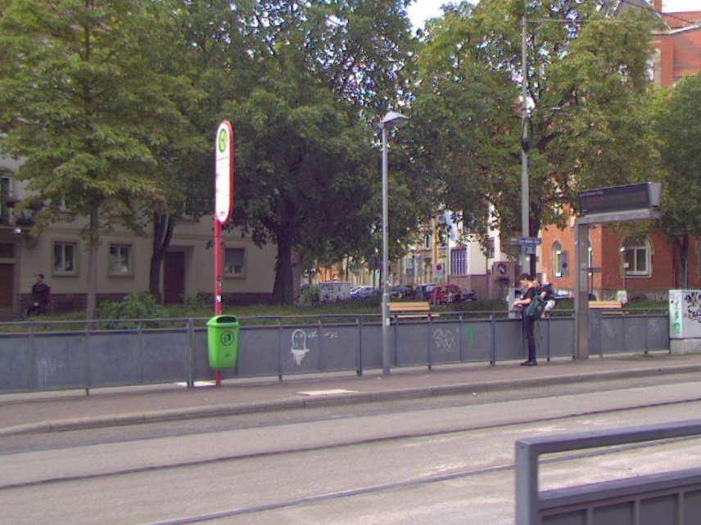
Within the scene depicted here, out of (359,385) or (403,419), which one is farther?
(359,385)

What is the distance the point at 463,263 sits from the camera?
76941 millimetres

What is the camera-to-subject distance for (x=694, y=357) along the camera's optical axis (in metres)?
14.4

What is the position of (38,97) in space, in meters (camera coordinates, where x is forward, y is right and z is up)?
(19.37, -7.44, 3.77)

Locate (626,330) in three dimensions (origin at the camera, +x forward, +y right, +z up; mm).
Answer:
(16580, 5713, -1366)

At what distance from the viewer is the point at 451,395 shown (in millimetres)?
10719

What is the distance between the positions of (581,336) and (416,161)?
41.9 feet

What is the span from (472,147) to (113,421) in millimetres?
26153

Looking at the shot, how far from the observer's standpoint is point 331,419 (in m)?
8.64

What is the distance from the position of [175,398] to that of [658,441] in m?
5.27

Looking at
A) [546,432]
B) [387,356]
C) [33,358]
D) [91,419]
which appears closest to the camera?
[546,432]

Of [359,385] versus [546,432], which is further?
[359,385]

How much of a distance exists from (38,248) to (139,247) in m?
5.45

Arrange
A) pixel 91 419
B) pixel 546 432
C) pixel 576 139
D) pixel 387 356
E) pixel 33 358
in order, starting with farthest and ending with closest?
pixel 576 139, pixel 387 356, pixel 33 358, pixel 91 419, pixel 546 432

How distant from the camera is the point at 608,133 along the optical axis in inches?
1175

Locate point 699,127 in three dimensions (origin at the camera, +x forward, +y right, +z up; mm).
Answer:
(34769, 15096, 5618)

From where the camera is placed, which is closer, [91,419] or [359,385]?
[91,419]

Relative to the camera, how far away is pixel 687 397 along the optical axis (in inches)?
411

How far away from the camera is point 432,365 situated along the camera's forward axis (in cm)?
1322

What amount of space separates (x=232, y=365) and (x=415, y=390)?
2784mm

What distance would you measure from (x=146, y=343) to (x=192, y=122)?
15.4 m

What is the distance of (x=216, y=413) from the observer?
907 centimetres

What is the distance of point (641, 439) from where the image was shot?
25.2ft
